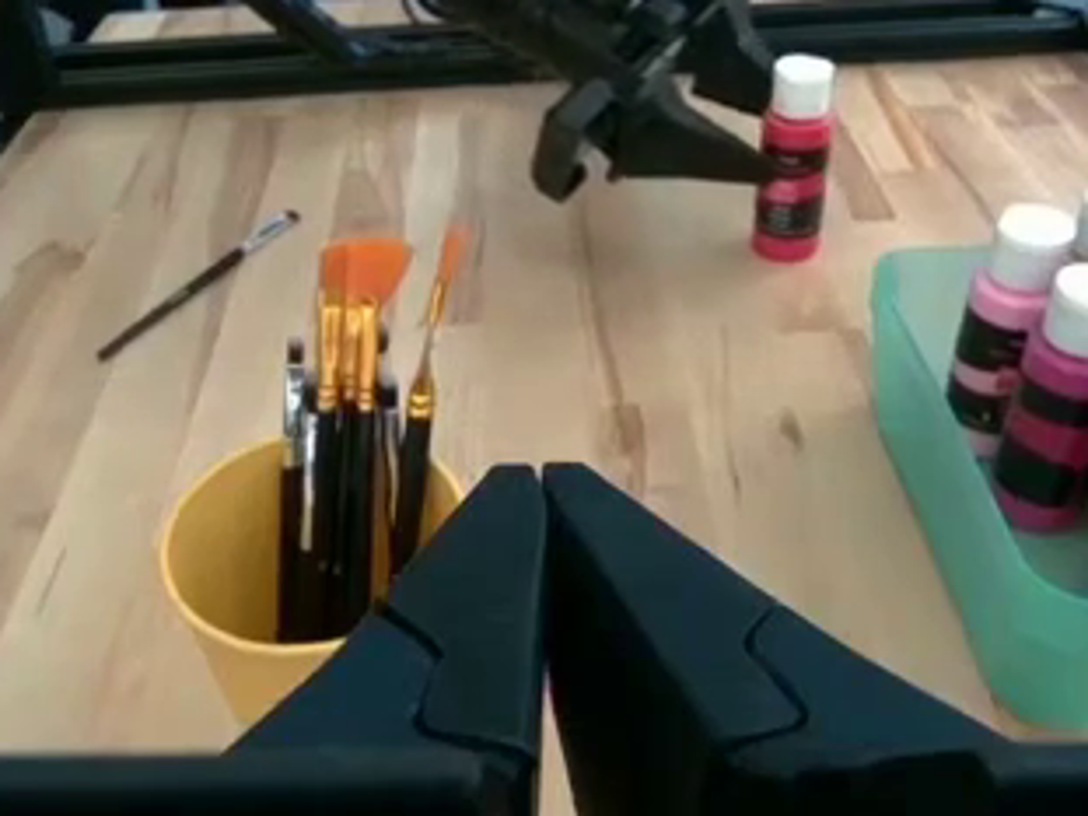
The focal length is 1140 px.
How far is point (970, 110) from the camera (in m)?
0.690
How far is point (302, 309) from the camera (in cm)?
56.9
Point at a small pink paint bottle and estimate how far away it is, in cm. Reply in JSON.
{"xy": [1075, 365], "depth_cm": 37.2}
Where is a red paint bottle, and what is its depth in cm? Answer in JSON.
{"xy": [795, 127], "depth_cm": 53.3}
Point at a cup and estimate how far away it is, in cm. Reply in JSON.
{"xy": [222, 530], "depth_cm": 32.1}
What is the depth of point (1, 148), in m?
0.747
